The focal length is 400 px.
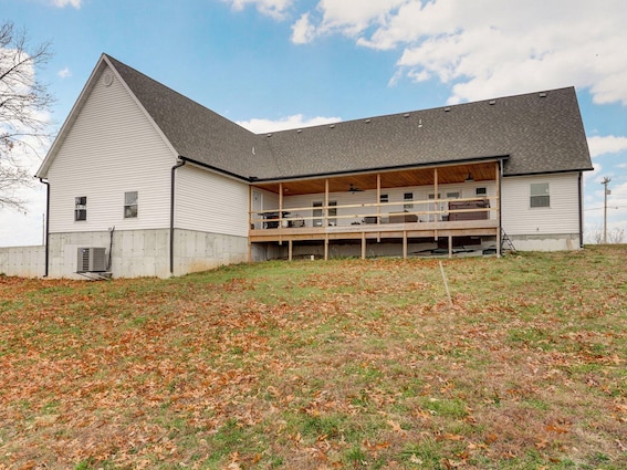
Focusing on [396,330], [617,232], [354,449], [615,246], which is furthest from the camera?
[617,232]

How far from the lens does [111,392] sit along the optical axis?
619cm

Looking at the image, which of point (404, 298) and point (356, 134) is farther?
point (356, 134)

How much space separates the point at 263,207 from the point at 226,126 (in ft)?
16.5

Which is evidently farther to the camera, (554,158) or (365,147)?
(365,147)

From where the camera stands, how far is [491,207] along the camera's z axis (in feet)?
59.4

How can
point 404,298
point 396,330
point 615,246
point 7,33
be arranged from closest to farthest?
1. point 396,330
2. point 404,298
3. point 7,33
4. point 615,246

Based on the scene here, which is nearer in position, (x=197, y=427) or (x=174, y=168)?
(x=197, y=427)

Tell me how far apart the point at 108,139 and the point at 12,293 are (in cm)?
741

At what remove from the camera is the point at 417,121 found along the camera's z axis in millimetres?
22366

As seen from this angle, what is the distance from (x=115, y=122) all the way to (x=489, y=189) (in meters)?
17.4

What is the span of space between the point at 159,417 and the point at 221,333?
122 inches

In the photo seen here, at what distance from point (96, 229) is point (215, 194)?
5.34m

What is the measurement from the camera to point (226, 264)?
1873cm

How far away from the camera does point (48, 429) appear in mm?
5342

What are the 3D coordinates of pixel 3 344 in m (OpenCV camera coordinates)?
(-6.73, 2.38, 8.90)

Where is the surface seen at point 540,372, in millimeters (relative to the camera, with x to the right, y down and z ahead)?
(3153, 1906, 5553)

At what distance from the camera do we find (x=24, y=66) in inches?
638

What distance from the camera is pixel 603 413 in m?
4.39

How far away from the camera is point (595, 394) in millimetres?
4829

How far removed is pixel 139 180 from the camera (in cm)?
1720

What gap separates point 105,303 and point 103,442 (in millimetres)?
7632

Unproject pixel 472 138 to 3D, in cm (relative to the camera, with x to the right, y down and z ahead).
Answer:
(791, -478, 1989)
